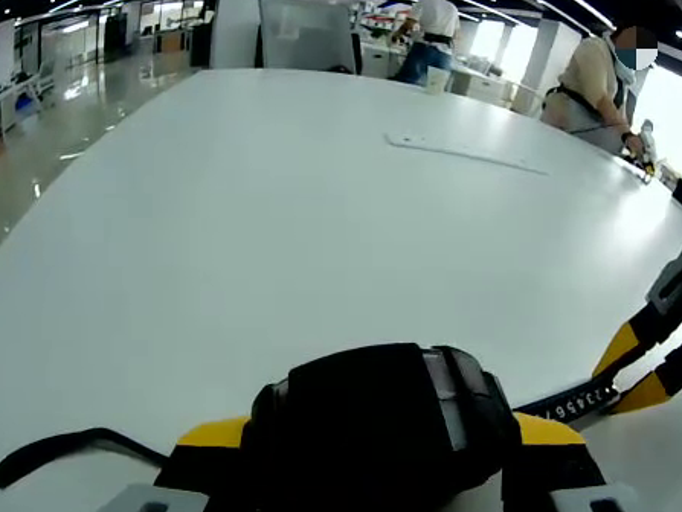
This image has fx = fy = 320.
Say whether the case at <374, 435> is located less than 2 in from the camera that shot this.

no

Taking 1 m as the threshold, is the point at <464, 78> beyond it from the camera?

yes

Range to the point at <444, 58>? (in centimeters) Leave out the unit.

196.8

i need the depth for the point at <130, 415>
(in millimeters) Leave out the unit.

127

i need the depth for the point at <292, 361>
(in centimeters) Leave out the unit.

16.9

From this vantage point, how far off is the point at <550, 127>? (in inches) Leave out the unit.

40.1

